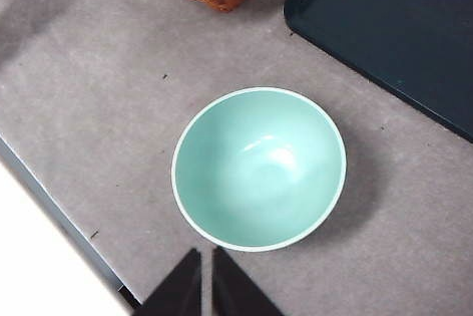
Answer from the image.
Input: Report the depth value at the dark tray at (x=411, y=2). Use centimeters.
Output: 38.1cm
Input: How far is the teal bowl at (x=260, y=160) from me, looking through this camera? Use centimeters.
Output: 36.6cm
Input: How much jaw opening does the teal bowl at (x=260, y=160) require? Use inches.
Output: 4.7in
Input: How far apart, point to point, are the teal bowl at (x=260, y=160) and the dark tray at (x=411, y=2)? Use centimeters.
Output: 18.5cm
